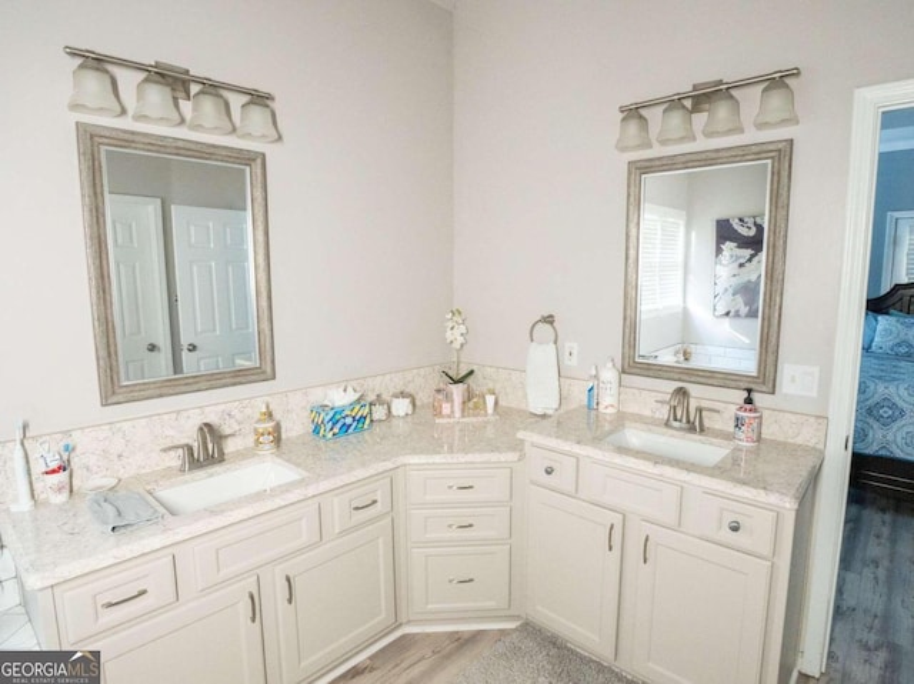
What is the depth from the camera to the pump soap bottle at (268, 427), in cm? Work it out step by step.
Opposite edges: (266, 402), (266, 451)
Physical size across the line of sight ≈ 19.7 cm
Size in pixels = 451 − 402 = 49 px
Focal length ≈ 540 px
Depth = focal length × physical size ÷ size in pixels = 540 × 19.7 ÷ 49 = 217.1 cm
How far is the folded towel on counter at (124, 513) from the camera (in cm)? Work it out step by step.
Opposite edges: (93, 517), (153, 503)
Physical size across the line of sight ≈ 18.5 cm
Size in pixels = √((153 − 93)² + (517 − 503)²) = 62 px
Depth = focal length × physical size ÷ size in pixels = 540 × 18.5 ÷ 62 = 161.1 cm
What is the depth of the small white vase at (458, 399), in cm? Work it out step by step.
Opposite edges: (457, 383), (459, 418)
Physical size across the line of sight ≈ 17.6 cm
Size in pixels = √((459 − 457)² + (418 − 383)²) = 35 px
Depth = focal length × physical size ÷ size in pixels = 540 × 17.6 ÷ 35 = 271.5 cm
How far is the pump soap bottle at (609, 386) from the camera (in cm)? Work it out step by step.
Opposite edges: (608, 358), (608, 413)
Physical size across the line of sight ≈ 25.4 cm
Size in pixels = 413 − 358 = 55 px
Depth = focal length × physical size ÷ size in pixels = 540 × 25.4 ÷ 55 = 249.4 cm
